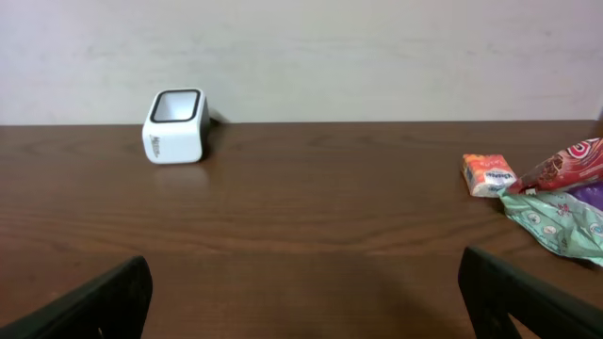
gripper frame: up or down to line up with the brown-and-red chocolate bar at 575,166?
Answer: down
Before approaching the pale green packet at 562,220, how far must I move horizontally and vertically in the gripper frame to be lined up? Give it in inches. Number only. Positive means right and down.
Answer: 10.6, 4.2
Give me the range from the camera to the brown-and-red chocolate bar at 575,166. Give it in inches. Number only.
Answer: 12.5
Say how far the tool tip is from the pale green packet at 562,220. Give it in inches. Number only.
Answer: 13.7
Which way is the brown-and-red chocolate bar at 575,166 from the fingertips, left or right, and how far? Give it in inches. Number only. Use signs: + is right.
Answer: 11.3
